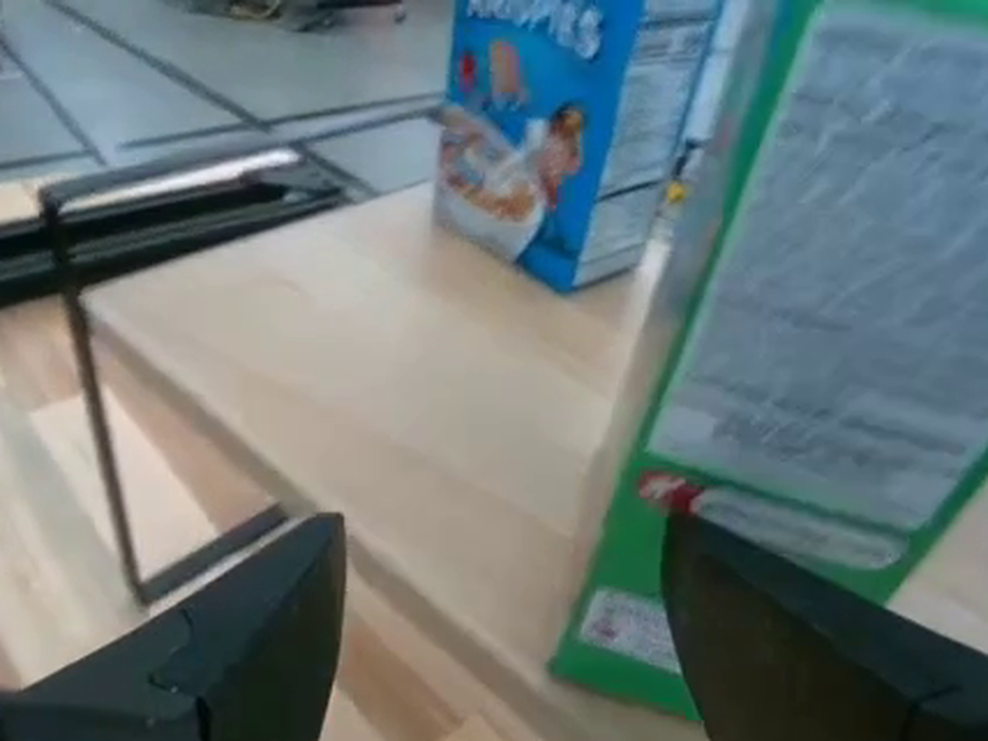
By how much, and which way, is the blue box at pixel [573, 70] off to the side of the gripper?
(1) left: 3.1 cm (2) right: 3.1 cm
2
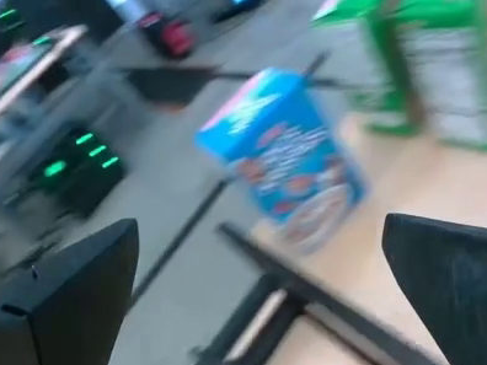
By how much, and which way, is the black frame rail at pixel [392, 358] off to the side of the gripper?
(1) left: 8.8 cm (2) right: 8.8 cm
2
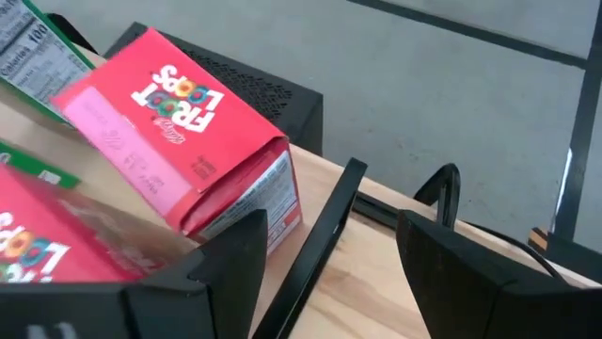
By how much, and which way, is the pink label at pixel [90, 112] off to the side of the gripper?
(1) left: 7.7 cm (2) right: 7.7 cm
1
